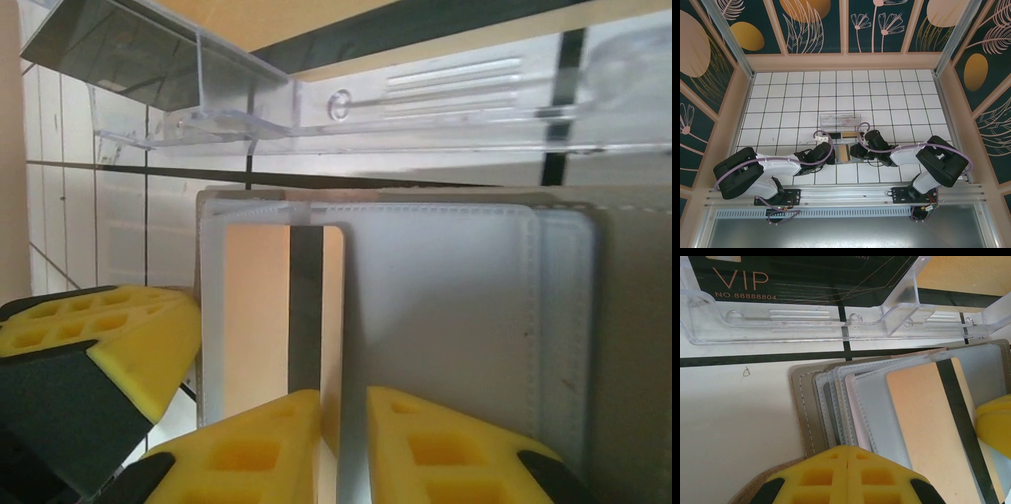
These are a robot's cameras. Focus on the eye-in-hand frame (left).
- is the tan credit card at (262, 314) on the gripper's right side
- No.
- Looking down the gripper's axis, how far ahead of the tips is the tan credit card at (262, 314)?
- Approximately 2.7 centimeters.
